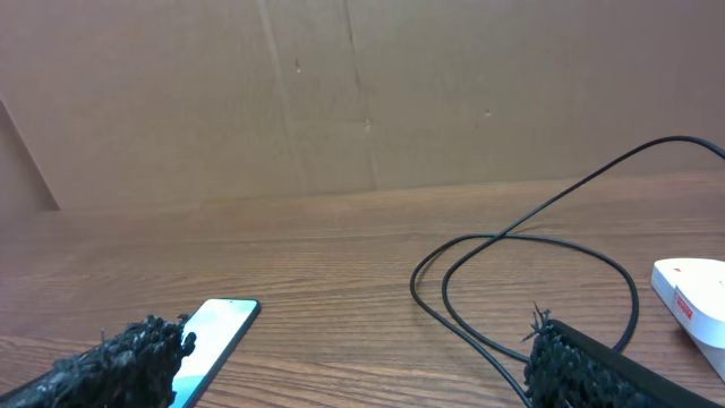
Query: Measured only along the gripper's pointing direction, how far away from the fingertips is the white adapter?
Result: 0.128 m
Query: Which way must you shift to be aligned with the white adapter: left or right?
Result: right
